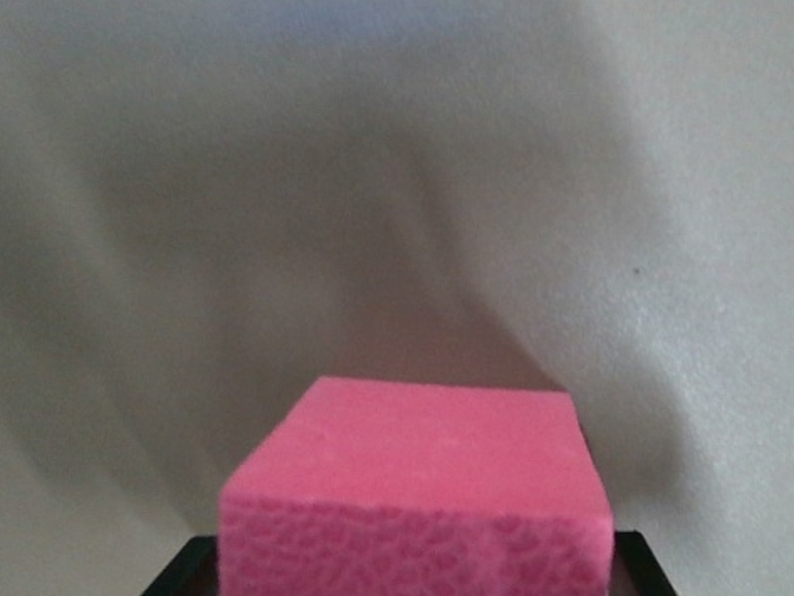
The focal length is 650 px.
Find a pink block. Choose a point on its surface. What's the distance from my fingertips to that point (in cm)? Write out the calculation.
Where the fingertips would meet: at (419, 543), depth ≈ 16.4 cm
Pink block: at (415, 531), depth ≈ 9.4 cm
Forward = object depth - fingertip depth = 9.4 - 16.4 = -7.0 cm
Right of the fingertips ≈ 0.4 cm
Down from the fingertips ≈ -2.7 cm
Straight-line distance = √(forward² + right² + down²) = √((-7.0)² + 0.4² + (-2.7)²) = 7.5 cm
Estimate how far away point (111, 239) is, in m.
0.15
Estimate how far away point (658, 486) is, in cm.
15.2
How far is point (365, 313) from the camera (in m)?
0.15
